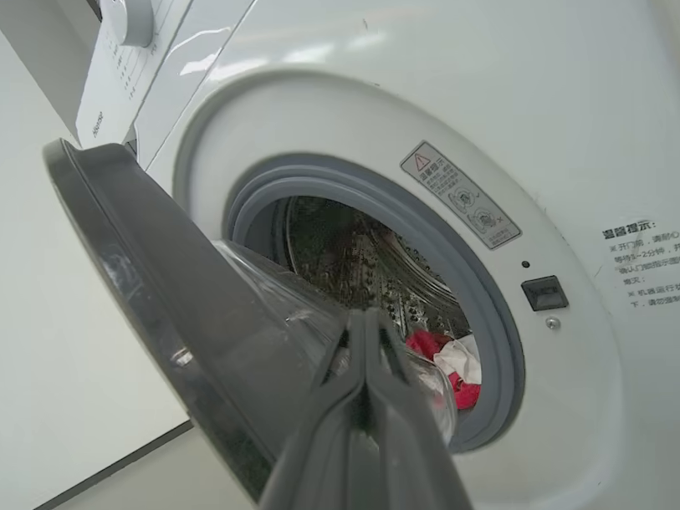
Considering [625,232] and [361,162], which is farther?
[361,162]

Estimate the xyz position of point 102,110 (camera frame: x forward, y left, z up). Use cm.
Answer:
(44.1, 25.5, 15.4)

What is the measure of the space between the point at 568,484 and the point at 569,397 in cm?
8.6

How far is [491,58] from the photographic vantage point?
18.5 cm

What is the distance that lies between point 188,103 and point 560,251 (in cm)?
29.1

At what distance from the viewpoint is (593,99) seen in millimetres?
168

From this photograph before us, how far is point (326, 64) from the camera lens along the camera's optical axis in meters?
0.240

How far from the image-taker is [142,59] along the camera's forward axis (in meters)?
0.355

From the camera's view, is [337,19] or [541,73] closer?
[541,73]

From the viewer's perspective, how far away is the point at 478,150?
0.228 meters

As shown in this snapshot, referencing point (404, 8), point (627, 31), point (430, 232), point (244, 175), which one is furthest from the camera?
point (244, 175)

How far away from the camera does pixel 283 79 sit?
0.897 ft

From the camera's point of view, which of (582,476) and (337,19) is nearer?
(337,19)

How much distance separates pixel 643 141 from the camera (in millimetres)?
164

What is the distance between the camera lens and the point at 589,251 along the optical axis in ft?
0.650

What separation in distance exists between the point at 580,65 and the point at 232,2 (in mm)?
213

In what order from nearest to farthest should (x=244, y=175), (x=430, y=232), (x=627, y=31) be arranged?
(x=627, y=31) → (x=430, y=232) → (x=244, y=175)

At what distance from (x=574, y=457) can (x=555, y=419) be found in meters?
0.035

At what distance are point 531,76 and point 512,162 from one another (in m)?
0.040

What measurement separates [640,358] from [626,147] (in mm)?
112

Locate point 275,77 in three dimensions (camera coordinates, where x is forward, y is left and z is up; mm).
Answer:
(275, 43, 118)

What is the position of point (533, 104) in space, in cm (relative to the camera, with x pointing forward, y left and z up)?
(18.3, -8.7, 6.8)

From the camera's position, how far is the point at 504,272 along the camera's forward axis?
255mm
